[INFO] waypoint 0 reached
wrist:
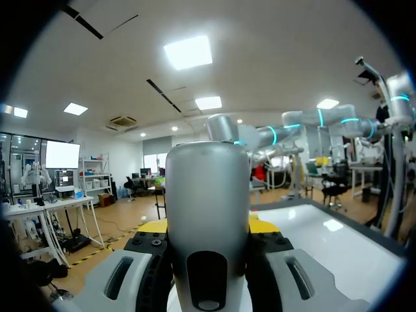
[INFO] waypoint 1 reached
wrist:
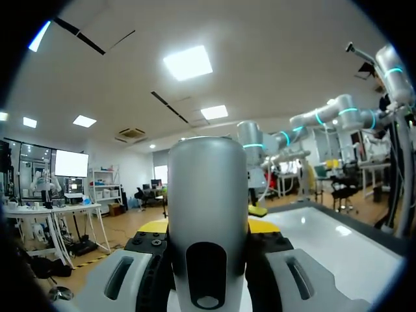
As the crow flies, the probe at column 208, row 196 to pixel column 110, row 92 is 9.2 feet.
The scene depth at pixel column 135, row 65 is 4.7 feet.
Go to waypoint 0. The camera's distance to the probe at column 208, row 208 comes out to 0.2 feet.
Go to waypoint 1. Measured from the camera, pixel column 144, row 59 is 4.5 feet away.
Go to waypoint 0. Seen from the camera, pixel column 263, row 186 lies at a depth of 5.5 feet.
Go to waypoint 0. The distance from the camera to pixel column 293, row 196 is 7.2 feet.
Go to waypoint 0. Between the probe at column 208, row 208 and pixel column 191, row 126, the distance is 16.0 feet.
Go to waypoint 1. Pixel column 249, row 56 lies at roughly 5.2 feet from the camera.
